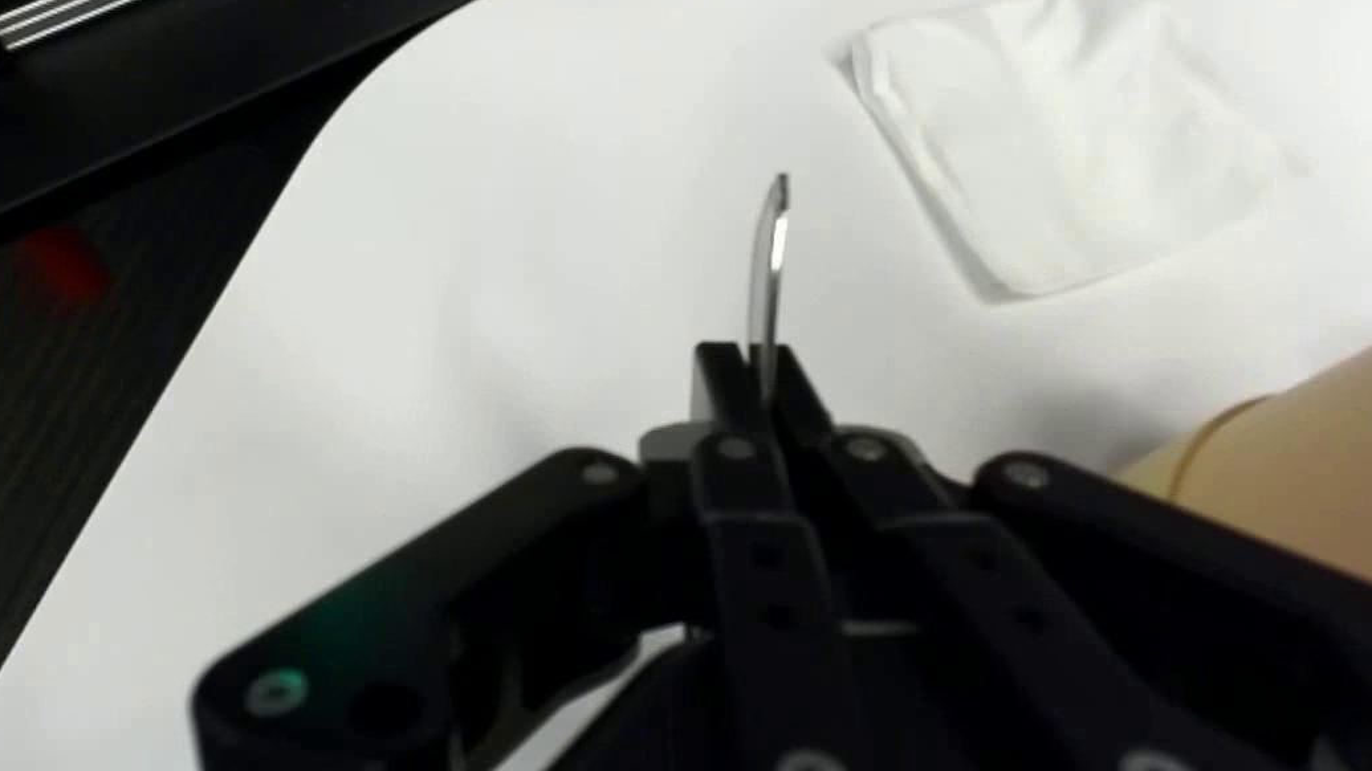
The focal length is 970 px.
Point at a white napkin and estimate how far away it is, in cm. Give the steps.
Location: (1082, 153)
Opposite edges: (993, 4), (1156, 257)
Apparent size = √((1156 - 993)² + (257 - 4)²) = 301 px
Actual size ≈ 10.0 cm
Depth = focal length × actual size / apparent size = 970 × 10.0 / 301 = 32.2 cm
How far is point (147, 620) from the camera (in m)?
0.237
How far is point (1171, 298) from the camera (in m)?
0.293
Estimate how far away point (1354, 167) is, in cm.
32.0
